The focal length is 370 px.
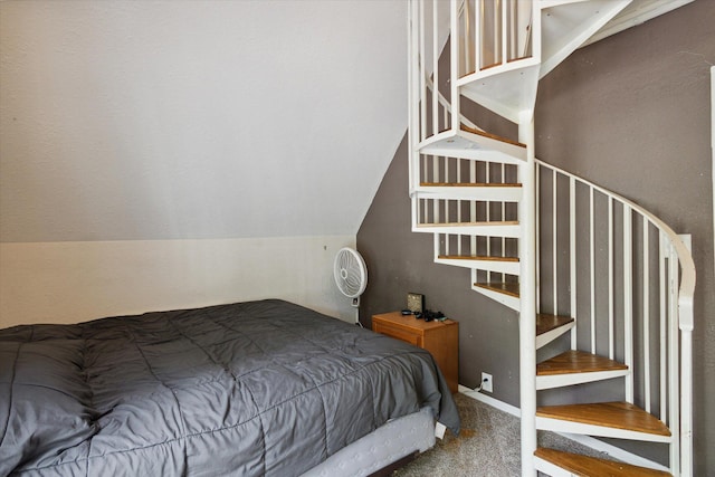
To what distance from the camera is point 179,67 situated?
2.21 m

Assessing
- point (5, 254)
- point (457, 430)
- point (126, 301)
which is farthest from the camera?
point (126, 301)

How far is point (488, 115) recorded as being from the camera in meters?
2.73

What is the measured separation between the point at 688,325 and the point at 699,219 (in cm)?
65

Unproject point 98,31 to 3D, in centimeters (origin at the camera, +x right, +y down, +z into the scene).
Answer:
(-135, -108, 190)

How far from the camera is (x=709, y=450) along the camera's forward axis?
1748 mm

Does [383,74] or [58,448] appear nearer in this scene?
[58,448]

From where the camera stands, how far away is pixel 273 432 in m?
1.45

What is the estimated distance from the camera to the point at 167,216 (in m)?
3.03

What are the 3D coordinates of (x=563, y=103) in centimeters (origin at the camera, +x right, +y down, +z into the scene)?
(130, -85, 230)

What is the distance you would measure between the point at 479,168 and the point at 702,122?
49.6 inches

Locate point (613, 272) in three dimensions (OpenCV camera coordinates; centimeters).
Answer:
(146, 19, 207)

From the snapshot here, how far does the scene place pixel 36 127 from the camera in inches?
83.5

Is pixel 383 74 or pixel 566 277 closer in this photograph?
pixel 566 277

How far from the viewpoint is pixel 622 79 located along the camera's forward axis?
6.65 ft

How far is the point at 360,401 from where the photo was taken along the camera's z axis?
5.51ft

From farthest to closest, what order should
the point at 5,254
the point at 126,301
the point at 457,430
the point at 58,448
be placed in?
the point at 126,301 > the point at 5,254 > the point at 457,430 > the point at 58,448

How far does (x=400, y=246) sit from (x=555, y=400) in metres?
1.78

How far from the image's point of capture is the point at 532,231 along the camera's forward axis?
1.81 meters

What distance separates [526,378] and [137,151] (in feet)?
9.07

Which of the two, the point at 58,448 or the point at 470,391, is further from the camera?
the point at 470,391

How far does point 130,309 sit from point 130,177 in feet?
3.87

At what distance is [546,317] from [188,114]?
268 cm
